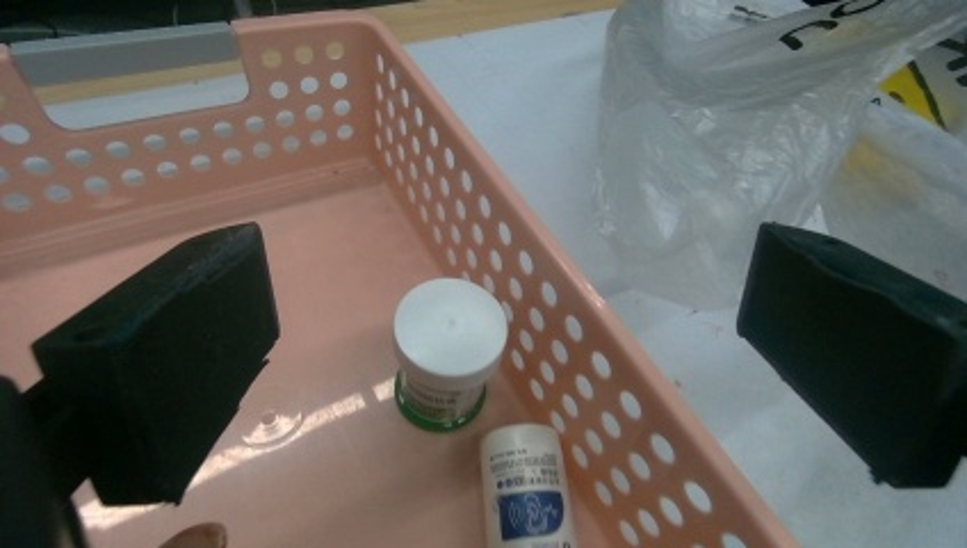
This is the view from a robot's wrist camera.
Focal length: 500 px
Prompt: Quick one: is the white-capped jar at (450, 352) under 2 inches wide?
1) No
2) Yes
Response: 2

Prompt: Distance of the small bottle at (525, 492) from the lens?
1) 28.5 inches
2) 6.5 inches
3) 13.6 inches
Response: 2

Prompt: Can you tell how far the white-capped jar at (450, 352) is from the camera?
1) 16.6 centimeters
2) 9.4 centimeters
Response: 1

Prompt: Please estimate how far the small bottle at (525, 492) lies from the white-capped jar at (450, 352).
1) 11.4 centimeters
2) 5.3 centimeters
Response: 2

